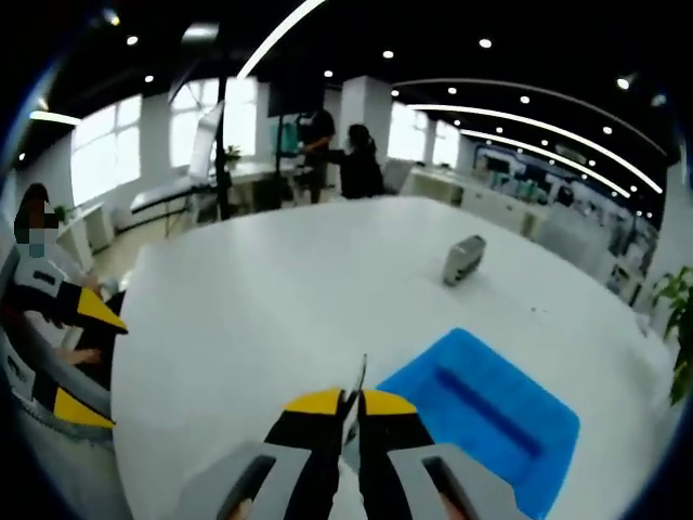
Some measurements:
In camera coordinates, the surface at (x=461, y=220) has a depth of 766 mm.
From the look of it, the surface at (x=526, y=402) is 138 mm from the camera.
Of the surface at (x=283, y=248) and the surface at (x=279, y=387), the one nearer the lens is the surface at (x=279, y=387).
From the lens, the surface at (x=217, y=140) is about 585 mm away.
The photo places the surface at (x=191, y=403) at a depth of 153 mm.
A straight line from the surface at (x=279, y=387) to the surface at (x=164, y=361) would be 145 mm long.
